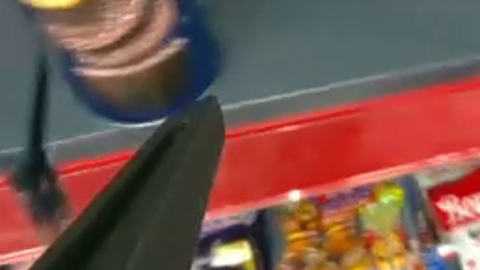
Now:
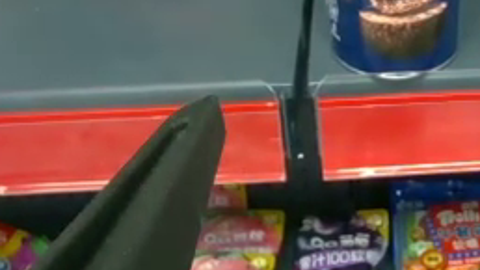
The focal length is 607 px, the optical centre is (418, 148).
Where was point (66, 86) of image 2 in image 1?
out of view
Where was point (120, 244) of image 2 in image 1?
on the gripper
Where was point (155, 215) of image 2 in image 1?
on the gripper
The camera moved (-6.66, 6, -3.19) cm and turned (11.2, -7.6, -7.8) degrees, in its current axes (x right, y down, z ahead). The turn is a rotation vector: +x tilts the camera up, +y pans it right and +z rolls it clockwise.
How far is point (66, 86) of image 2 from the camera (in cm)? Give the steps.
Match in image 1: out of view, so can't triangulate
Depth by eye ≈ 28.6 cm
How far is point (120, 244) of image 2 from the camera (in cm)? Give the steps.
Match in image 1: it moves with the camera, so can't triangulate
Depth by eye ≈ 8.6 cm
